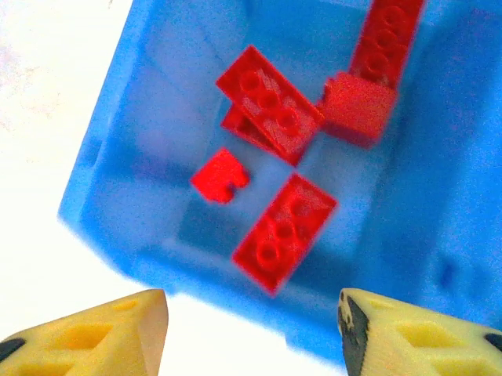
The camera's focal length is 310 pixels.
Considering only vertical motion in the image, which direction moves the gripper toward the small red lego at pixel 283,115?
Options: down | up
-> up
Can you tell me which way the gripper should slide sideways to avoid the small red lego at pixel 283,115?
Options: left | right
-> left
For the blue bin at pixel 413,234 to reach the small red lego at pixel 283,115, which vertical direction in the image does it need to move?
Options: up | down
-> up
